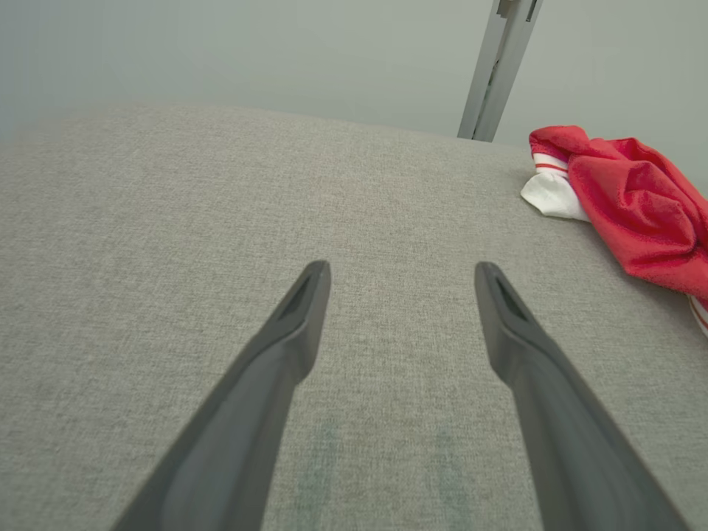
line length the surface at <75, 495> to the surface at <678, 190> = 35.1 centimeters
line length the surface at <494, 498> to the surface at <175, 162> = 29.5 centimeters
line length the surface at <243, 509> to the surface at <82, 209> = 24.1 centimeters
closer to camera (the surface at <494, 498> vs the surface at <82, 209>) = The surface at <494, 498>
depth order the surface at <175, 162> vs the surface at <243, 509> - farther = The surface at <175, 162>
